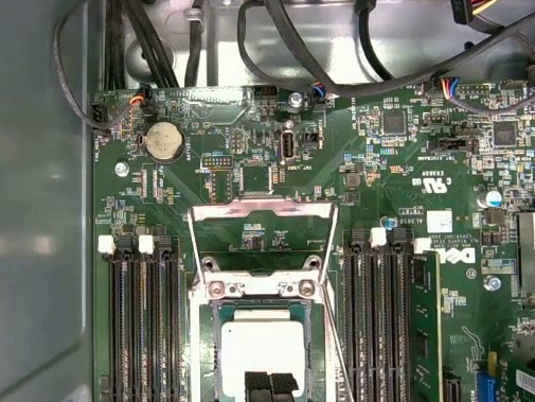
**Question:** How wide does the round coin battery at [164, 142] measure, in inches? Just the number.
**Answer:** 0.9

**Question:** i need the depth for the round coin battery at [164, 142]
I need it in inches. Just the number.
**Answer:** 8.7

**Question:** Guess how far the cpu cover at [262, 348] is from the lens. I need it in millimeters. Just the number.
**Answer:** 212

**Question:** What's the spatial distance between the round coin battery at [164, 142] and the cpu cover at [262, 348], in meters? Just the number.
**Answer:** 0.118

